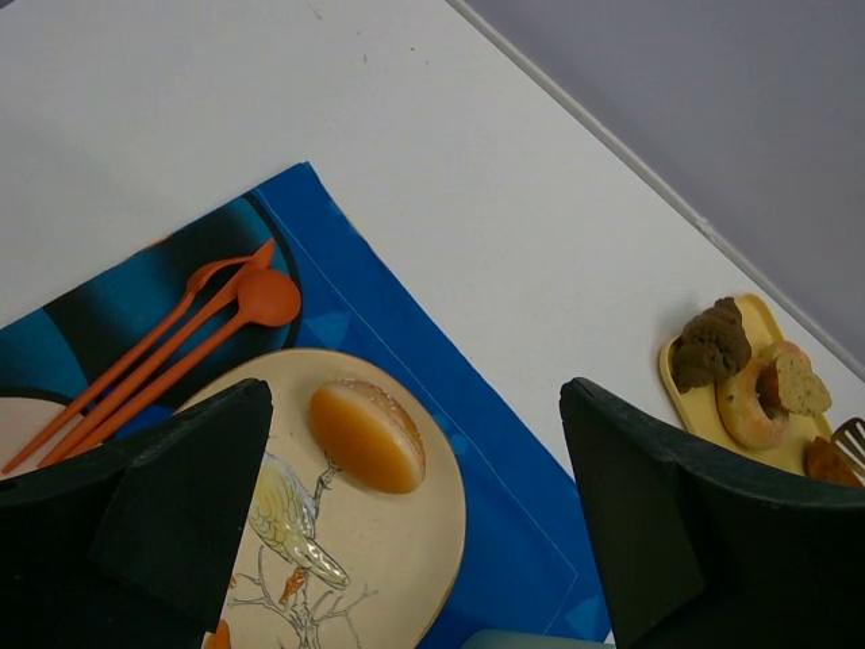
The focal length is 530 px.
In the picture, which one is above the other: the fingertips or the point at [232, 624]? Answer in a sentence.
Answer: In the picture, the fingertips are above the point at [232, 624].
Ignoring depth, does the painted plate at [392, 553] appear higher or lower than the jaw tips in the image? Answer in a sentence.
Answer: The painted plate at [392, 553] is lower in the image.
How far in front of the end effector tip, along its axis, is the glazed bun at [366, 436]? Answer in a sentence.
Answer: The remaining forward travel before the fingers are even with the glazed bun at [366, 436] is 6.2 cm.
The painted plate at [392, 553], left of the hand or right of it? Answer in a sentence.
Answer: Horizontally, the painted plate at [392, 553] is offset from the gripper to the left.
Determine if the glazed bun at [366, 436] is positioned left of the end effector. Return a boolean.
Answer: True
